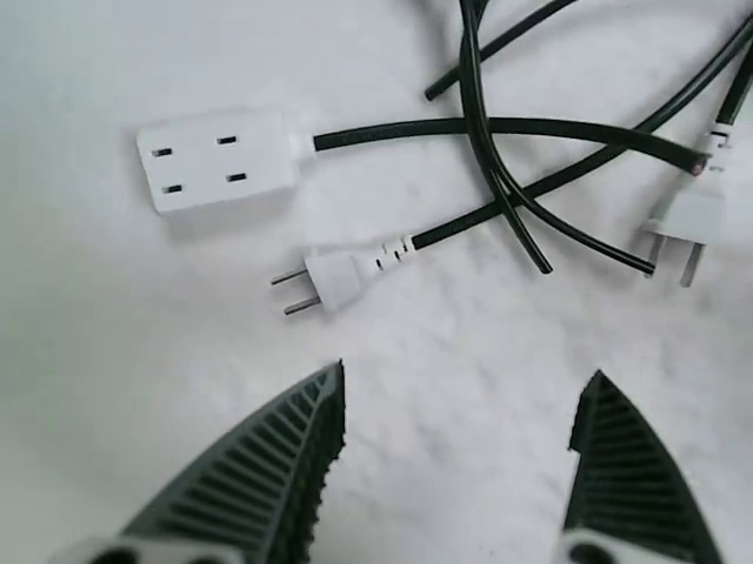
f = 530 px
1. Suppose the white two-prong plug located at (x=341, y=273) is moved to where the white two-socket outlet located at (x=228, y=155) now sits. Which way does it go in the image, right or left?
Left
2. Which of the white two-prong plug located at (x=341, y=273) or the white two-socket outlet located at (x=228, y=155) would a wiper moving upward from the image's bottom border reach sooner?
The white two-prong plug
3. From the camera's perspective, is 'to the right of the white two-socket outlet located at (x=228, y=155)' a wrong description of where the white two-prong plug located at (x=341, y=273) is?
No
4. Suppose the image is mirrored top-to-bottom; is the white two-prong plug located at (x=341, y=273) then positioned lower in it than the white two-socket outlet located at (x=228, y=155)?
No
